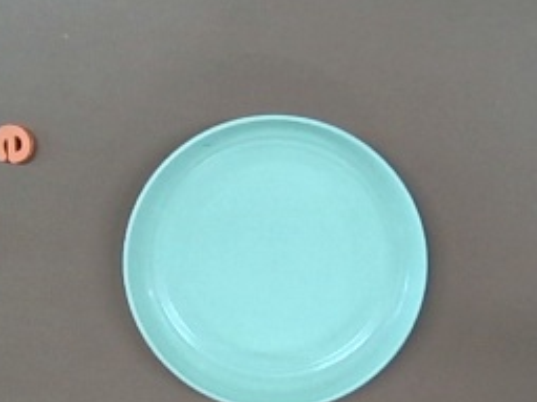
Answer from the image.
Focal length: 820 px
Across, is the plate @ (273, 254) bigger than 6 inches?

yep

